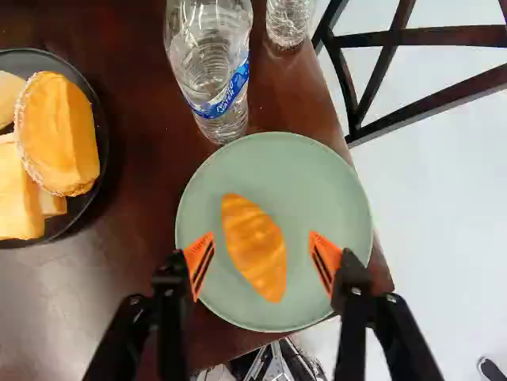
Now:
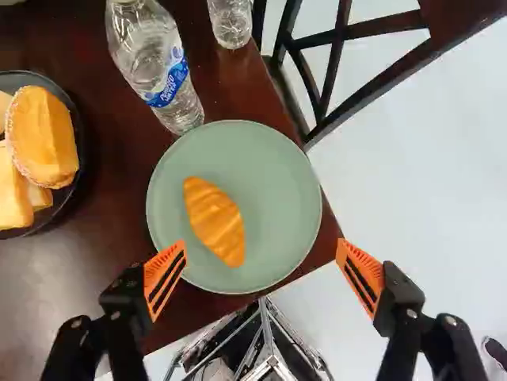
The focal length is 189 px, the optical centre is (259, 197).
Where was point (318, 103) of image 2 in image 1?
[354, 109]
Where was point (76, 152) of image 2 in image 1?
[97, 156]
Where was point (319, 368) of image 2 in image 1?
[316, 375]
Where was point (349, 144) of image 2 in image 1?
[370, 150]
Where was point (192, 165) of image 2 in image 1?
[230, 180]
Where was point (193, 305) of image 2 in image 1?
[218, 335]
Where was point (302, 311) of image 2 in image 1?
hidden
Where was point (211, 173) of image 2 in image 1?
[251, 191]
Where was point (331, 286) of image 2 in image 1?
hidden
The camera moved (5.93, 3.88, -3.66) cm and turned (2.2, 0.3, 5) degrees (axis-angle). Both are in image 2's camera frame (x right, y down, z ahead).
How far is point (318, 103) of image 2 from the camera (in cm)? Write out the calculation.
Same point in image 1: (354, 109)
Lens distortion: small
Corrected for the turn = (354, 109) rotated by (-2.2, -0.3, -5) degrees = (344, 110)
Shift in x = 344 − 318 = 26 px
Pixels from centre = 344 − 259 = 85 px
Depth = (focal length × move right − pixels from centre × move ahead) / shift = (189 × 5.93 − 85 × (-3.66)) / 26 = (1120.77 − (-311.1)) / 26 = 1431.87 / 26 = 55.1 cm
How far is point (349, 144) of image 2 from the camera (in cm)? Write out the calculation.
Same point in image 1: (370, 150)
Lens distortion: small
Corrected for the turn = (370, 150) rotated by (-2.2, -0.3, -5) degrees = (363, 148)
Shift in x = 363 − 349 = 14 px
Pixels from centre = 363 − 259 = 104 px
Depth = (focal length × move right − pixels from centre × move ahead) / shift = (189 × 5.93 − 104 × (-3.66)) / 14 = (1120.77 − (-380.64)) / 14 = 1501.41 / 14 = 107.2 cm
